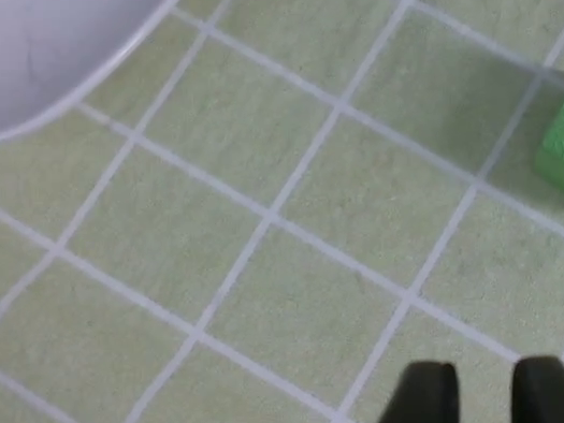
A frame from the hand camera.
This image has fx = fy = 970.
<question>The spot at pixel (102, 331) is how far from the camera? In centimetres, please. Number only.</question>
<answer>28.0</answer>
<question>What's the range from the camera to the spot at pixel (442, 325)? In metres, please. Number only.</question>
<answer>0.265</answer>
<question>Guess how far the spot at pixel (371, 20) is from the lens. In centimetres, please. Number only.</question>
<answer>28.2</answer>
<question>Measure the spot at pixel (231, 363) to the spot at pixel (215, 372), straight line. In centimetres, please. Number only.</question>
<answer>0.5</answer>
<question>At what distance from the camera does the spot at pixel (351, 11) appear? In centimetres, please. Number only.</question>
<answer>28.4</answer>
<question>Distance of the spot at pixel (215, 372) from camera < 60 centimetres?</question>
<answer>Yes</answer>
